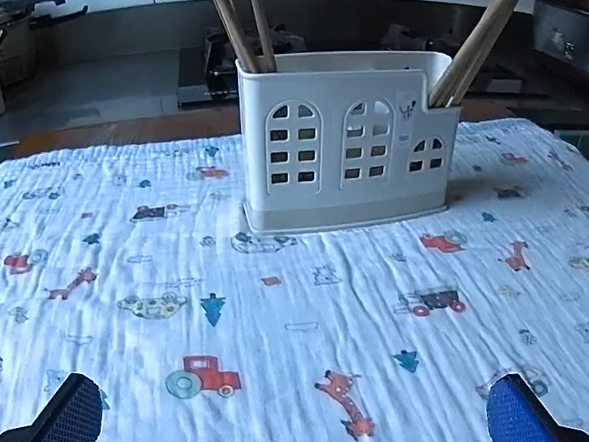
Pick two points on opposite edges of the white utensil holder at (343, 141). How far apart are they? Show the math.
Actual size ≈ 15.7 cm
Edge pixels: (347, 53), (355, 225)
Size in the image = √((355 − 347)² + (225 − 53)²) = 172 px
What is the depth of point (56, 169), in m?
0.535
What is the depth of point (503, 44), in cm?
125.2
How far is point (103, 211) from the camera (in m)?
0.456
